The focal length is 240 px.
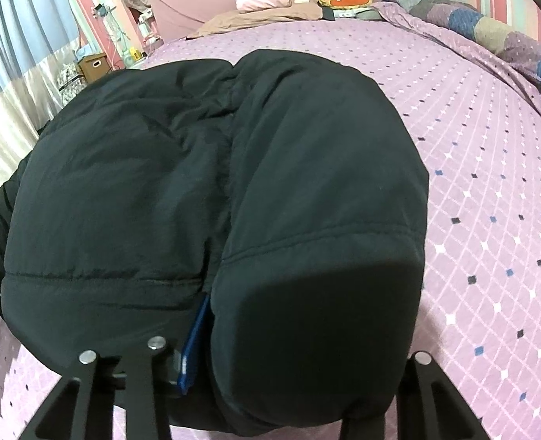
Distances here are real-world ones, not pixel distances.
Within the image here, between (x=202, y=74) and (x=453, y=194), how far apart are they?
30.3 cm

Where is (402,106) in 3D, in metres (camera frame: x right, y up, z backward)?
(0.201, 0.172, -0.299)

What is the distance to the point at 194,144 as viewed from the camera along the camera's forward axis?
19.3cm

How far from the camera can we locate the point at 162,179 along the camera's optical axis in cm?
17.4

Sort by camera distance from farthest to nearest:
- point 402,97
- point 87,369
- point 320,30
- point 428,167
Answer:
1. point 320,30
2. point 402,97
3. point 428,167
4. point 87,369

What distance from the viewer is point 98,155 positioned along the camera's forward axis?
0.571ft

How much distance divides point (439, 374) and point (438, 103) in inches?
16.26

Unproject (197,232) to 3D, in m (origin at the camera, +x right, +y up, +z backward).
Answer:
(-0.047, -0.008, -0.151)

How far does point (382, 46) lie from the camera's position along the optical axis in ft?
1.701

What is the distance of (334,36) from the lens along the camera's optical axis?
62.0 centimetres

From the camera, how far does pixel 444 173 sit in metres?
0.214

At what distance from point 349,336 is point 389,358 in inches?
0.65

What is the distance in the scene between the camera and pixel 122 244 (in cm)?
14.4

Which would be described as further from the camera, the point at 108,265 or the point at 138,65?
the point at 138,65

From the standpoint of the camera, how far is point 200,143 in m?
0.191

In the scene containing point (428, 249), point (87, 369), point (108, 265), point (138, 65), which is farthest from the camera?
point (138, 65)

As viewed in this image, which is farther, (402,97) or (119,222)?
(402,97)

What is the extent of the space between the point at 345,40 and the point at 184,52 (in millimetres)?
708

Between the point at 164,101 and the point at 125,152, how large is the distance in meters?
0.073

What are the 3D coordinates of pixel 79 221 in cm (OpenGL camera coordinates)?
(-15.0, 0.2, -14.9)

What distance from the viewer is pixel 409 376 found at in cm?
6.5

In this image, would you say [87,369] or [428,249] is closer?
[87,369]
